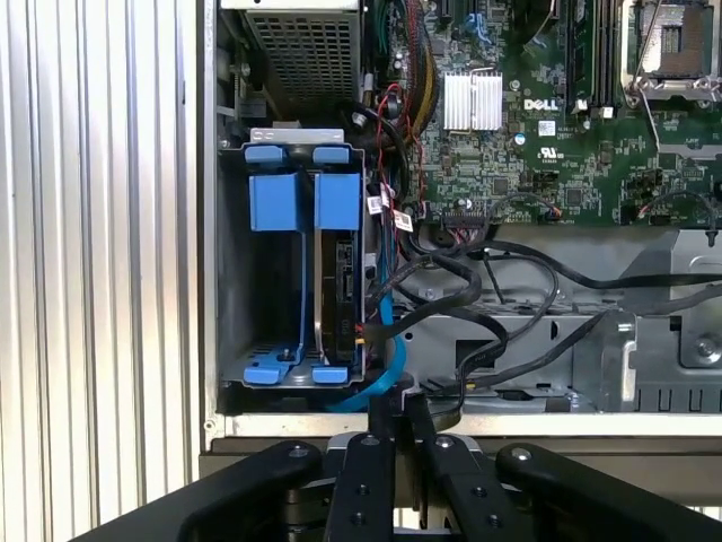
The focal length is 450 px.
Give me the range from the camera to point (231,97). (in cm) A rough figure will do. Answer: Its depth is about 23 cm.
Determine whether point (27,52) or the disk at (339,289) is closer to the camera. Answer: the disk at (339,289)
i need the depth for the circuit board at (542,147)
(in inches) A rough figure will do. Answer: It's roughly 14 in from the lens.
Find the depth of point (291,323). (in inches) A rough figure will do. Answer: Estimated at 13 in.
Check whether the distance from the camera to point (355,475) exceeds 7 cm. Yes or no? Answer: Yes
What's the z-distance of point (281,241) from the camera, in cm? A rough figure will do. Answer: Maybe 34 cm.
